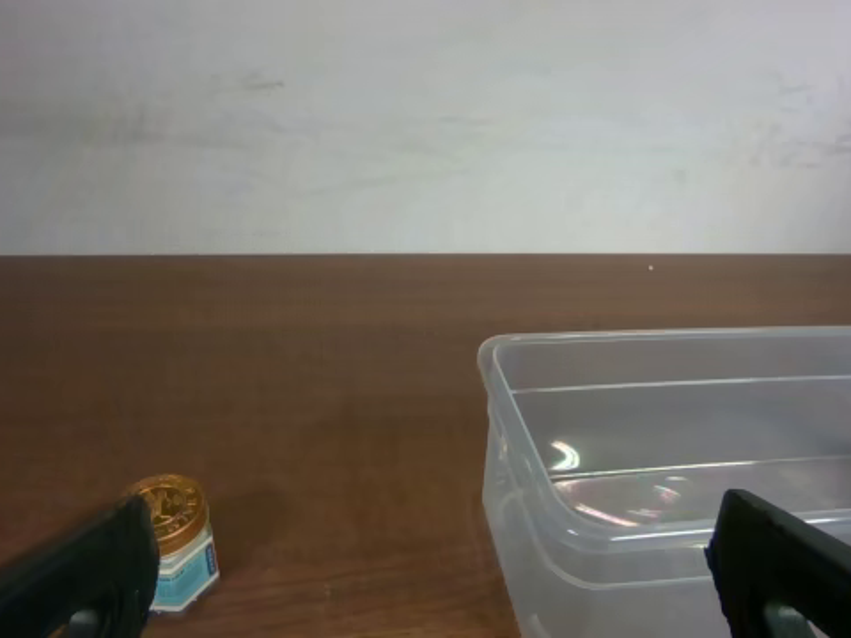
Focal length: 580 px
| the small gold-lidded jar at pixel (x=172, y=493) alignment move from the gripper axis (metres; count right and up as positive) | (-0.116, -0.105) |
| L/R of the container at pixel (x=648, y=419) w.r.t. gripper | right |
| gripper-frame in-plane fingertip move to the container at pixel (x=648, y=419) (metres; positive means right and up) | (0.121, -0.126) |
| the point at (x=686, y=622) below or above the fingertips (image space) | below |
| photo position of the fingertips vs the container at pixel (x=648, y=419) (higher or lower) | lower |
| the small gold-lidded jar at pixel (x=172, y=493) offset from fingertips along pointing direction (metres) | 0.119 |
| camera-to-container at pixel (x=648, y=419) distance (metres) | 0.332 |
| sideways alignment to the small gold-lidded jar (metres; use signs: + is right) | -0.116 |
